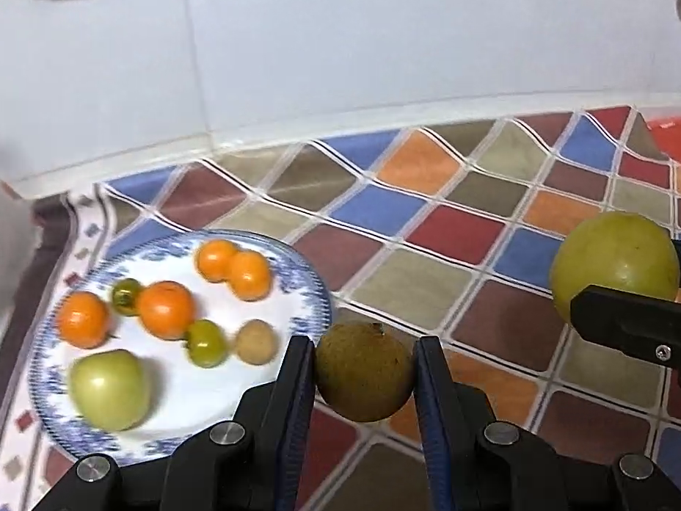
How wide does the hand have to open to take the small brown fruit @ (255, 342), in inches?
1.1 in
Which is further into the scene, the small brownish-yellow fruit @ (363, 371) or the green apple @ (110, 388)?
The green apple
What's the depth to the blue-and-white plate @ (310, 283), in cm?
31.0 cm
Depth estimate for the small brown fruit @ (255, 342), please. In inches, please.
10.1 in
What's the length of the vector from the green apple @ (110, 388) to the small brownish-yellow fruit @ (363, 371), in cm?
17.4 cm
